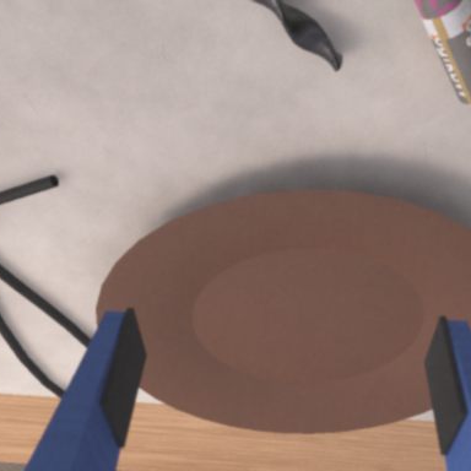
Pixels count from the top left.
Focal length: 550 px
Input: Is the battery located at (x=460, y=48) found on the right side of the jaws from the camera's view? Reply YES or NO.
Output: YES
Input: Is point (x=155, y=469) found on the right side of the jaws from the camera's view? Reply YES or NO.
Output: NO
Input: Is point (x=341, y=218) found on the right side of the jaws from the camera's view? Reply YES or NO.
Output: YES
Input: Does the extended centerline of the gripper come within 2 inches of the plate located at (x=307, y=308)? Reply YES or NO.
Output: NO
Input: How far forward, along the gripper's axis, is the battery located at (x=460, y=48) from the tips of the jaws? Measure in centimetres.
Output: 9.8 centimetres
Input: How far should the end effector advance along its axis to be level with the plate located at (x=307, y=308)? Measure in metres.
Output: 0.113 metres
